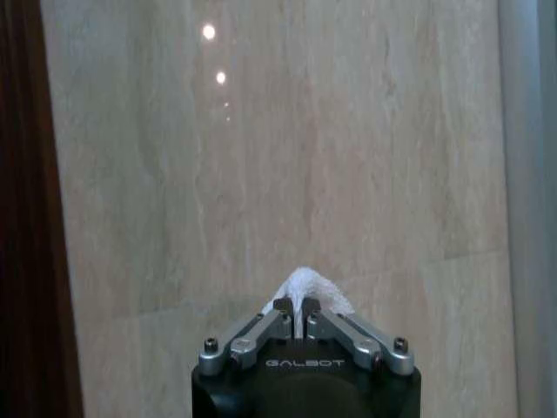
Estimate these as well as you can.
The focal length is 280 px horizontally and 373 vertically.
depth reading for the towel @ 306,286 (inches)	8.5
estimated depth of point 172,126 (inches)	12.8
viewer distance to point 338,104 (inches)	13.7
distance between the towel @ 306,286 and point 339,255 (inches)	5.7
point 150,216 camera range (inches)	12.8
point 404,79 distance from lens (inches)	14.1
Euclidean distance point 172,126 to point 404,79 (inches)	11.4
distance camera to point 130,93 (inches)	12.6
